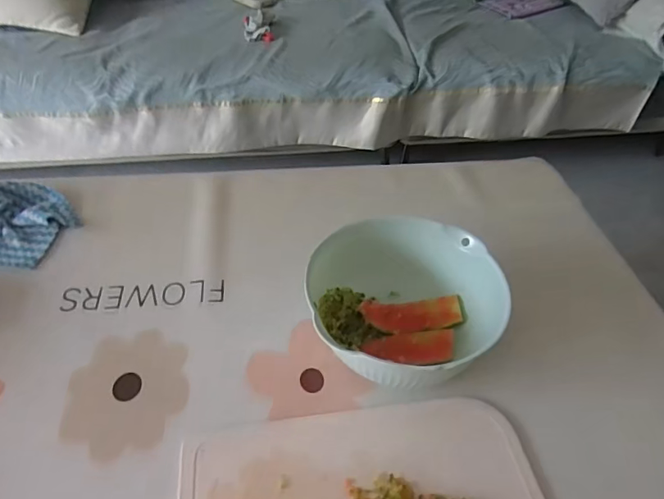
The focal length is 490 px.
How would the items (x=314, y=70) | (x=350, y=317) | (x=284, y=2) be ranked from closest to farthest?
(x=350, y=317)
(x=314, y=70)
(x=284, y=2)

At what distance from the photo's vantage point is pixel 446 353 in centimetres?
57.7

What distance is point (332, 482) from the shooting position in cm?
48.9

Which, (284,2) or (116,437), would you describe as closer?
(116,437)

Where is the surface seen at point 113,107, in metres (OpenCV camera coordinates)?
(-0.566, -0.368, 1.268)

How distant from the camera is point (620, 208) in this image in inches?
79.30

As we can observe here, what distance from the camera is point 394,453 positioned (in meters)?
0.51

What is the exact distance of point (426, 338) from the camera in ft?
1.95

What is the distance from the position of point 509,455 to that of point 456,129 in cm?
114.8

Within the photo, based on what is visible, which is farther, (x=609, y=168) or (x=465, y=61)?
(x=609, y=168)

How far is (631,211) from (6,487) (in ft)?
7.21

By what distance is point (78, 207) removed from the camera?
30.34 inches

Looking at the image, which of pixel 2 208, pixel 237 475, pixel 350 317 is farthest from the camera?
pixel 2 208

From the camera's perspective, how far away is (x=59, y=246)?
0.72m

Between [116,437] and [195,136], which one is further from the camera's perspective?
[195,136]

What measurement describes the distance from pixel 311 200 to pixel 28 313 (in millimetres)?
463

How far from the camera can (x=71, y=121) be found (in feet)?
4.19

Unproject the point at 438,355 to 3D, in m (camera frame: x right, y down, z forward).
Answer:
(0.125, 0.125, 0.578)

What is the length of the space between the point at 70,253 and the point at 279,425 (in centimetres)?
41.0

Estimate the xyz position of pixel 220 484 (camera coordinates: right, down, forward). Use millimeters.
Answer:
(-112, 235, 489)

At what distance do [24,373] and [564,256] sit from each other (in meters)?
0.74

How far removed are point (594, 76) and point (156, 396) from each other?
1464 mm

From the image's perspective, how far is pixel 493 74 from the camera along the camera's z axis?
138.0 centimetres
